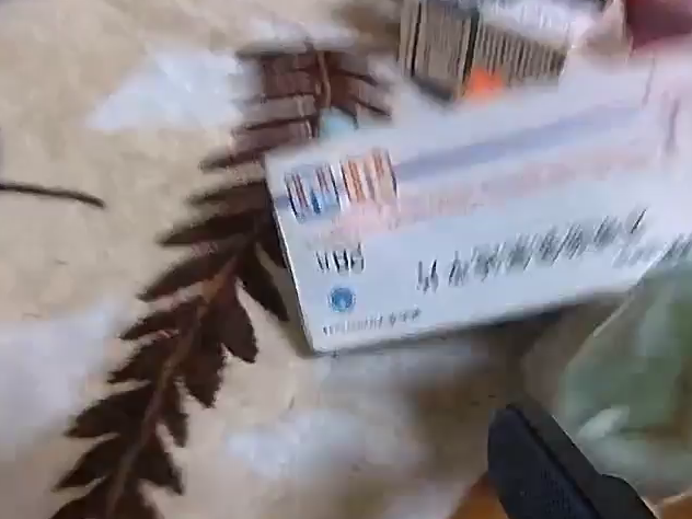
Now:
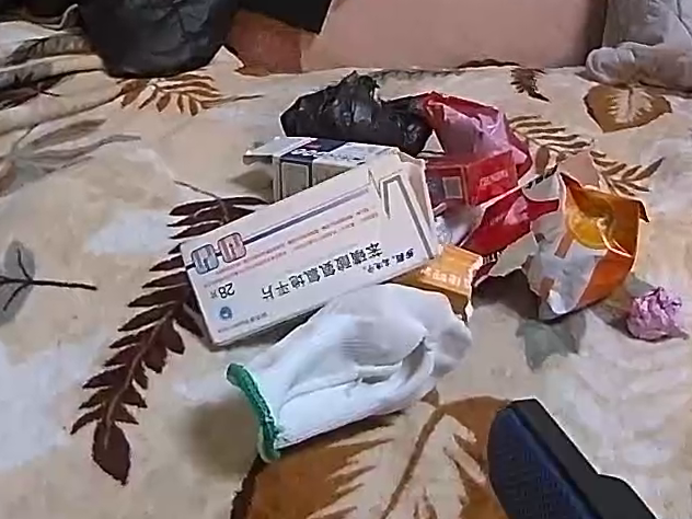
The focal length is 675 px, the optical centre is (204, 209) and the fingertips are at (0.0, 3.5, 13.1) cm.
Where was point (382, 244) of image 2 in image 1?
[651, 214]
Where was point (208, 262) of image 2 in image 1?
[319, 198]
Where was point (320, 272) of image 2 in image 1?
[531, 248]
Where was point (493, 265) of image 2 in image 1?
out of view
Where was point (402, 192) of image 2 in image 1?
out of view
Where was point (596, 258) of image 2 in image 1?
out of view
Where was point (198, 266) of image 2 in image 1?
[299, 203]
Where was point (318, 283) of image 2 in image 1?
[524, 269]
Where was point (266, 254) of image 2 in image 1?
[435, 201]
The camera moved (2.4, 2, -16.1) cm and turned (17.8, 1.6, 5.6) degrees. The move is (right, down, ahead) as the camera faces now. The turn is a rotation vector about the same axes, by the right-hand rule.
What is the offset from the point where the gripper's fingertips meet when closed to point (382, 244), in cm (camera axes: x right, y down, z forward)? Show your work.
In image 1: (651, 214)
Lens distortion: too large to triangulate
Estimated depth ≈ 28.8 cm
Right of the camera ≈ 7.8 cm
Down from the camera ≈ 1.6 cm
From the fingertips = (right, down, depth) - fingertips = (7.8, 1.6, 28.8) - (0.0, 3.5, 13.1) = (7.8, -1.9, 15.7) cm
Between the fingers? no
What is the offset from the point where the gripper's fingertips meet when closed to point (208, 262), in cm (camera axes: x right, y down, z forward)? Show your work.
In image 1: (319, 198)
Lens distortion: small
Without the rotation = (319, 198) rotated by (-17.8, -1.6, -5.6) degrees = (313, 402)
Parallax in y = 402 - 262 = 140 px
Pixels from centre = 402 - 209 = 193 px
Depth = (focal length × move down - pixels from centre × move ahead) / parallax = (675 × 2 - 193 × (-16.1)) / 140 = (1350 - (-3107.3)) / 140 = 4457.3 / 140 = 31.8 cm
Right of the camera = (x - centre x) × depth / focal length = (208 - 204) × 31.8 / 675 = 0.2 cm
Down from the camera = (y - centre y) × depth / focal length = (262 - 209) × 31.8 / 675 = 2.5 cm
From the fingertips = (right, down, depth) - fingertips = (0.2, 2.5, 31.8) - (0.0, 3.5, 13.1) = (0.2, -1.0, 18.7) cm
Between the fingers? no
